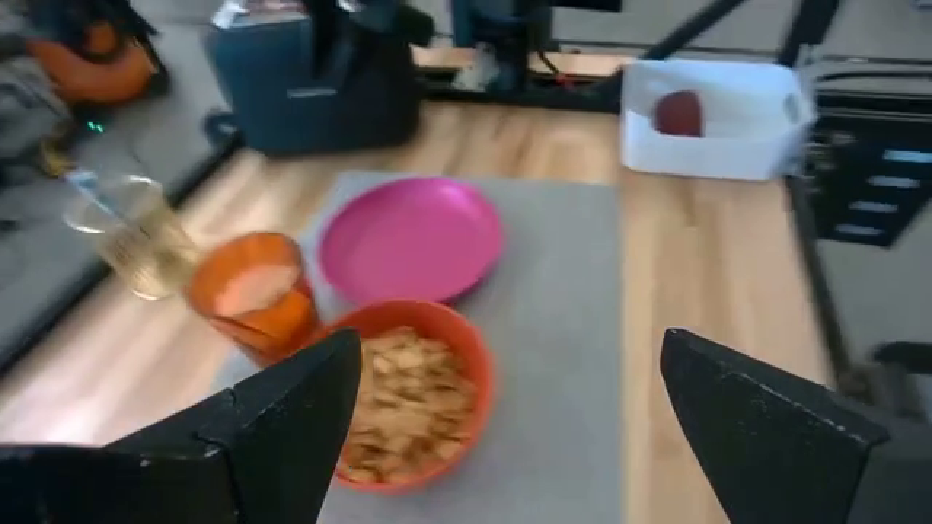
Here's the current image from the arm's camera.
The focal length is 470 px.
depth of the plate: 52.6 centimeters
the box at (759, 111) measured width: 20.0 centimeters
farther from lens, the small orange cup at (270, 322) or the box at (759, 111): The box
